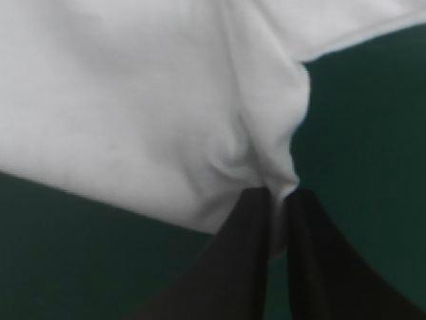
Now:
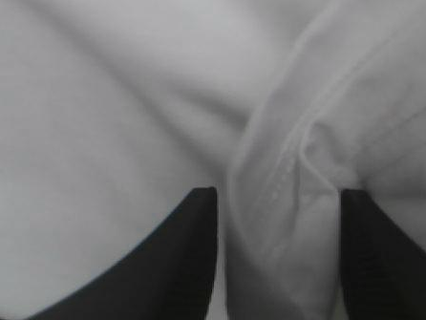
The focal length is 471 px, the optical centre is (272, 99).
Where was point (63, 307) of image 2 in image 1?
on the gripper
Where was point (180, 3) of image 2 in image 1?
out of view
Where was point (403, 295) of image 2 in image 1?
on the gripper
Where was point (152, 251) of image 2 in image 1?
on the gripper
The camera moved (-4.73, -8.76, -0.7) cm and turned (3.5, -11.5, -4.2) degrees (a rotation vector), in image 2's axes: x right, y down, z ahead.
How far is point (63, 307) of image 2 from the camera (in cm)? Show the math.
Match in image 1: it moves with the camera, so can't triangulate
Depth ≈ 6.9 cm
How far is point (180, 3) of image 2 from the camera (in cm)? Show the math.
Match in image 1: out of view, so can't triangulate
Depth ≈ 12.3 cm
